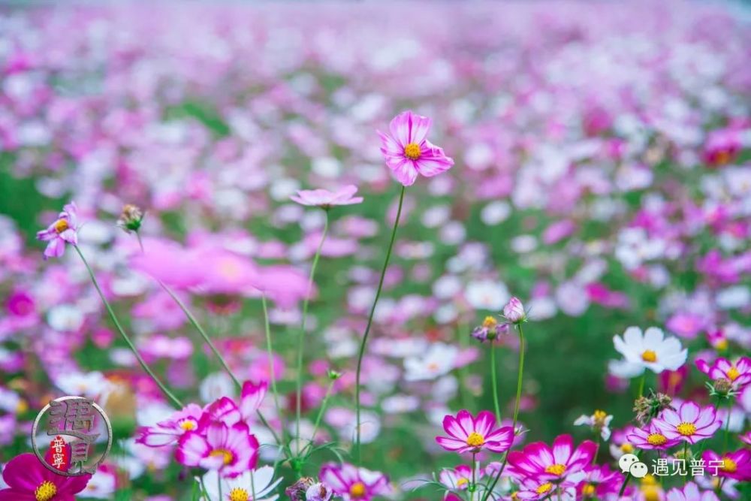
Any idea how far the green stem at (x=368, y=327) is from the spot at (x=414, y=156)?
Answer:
15.7 centimetres
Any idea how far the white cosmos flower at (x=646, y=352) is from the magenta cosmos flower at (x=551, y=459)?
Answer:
16.8 centimetres
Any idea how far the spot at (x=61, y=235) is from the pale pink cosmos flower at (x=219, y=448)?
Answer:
24.1 centimetres
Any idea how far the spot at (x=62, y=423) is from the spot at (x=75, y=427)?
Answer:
1.2 centimetres
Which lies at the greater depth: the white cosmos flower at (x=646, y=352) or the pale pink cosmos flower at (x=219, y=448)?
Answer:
The white cosmos flower
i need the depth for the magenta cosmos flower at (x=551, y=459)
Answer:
69.1 centimetres
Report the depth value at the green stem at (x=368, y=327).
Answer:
67.9 centimetres
